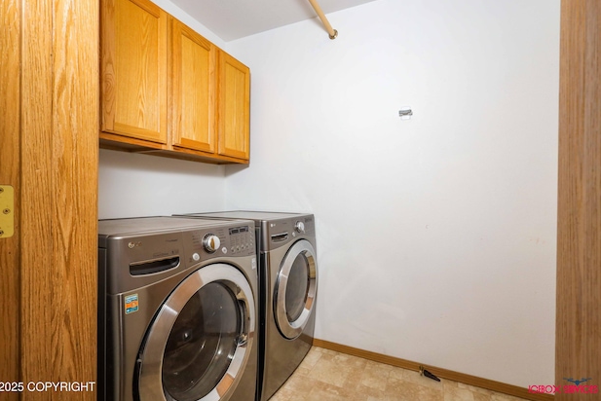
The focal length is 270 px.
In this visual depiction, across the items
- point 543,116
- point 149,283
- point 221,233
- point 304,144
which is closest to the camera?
point 149,283

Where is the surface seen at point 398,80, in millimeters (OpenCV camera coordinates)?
(662, -810, 1810)

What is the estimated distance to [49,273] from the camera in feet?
2.15

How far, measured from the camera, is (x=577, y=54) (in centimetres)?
37

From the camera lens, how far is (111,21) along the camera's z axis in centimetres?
122

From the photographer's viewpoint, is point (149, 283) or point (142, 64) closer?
point (149, 283)

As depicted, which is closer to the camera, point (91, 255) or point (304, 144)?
point (91, 255)

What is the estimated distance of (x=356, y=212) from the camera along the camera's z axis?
194 centimetres

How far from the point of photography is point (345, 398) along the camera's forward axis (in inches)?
60.2

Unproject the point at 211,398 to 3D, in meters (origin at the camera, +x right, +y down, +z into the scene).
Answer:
(-0.37, 0.84, 1.15)

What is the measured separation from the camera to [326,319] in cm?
205

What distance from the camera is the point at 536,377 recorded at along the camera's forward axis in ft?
5.06

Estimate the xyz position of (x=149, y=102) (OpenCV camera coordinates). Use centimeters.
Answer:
(-79, -52, 141)

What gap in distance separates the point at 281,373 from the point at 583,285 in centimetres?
162

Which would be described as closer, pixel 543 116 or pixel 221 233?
pixel 221 233

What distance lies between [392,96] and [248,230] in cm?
132

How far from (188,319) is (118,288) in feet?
1.22

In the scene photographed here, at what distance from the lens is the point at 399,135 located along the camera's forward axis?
181 centimetres

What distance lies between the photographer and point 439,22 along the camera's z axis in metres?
1.71

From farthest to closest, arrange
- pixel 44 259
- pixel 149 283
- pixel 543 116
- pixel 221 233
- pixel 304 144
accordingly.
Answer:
pixel 304 144, pixel 543 116, pixel 221 233, pixel 149 283, pixel 44 259

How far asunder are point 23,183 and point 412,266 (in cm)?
187

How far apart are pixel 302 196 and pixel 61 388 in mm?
1637

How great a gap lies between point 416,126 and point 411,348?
1.48 meters
